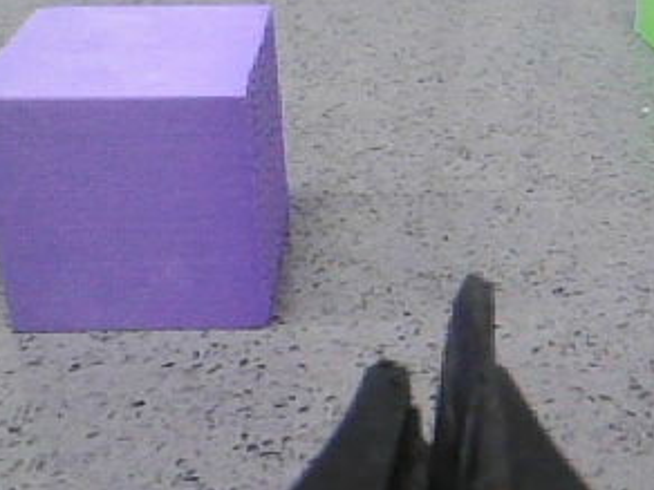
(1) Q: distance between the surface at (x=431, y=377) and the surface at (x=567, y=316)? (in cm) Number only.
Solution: 4.0
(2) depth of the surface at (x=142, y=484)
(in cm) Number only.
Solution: 22.0
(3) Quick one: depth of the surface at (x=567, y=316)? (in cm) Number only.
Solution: 25.9
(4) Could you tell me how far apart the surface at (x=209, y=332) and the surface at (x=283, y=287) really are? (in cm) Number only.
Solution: 2.5
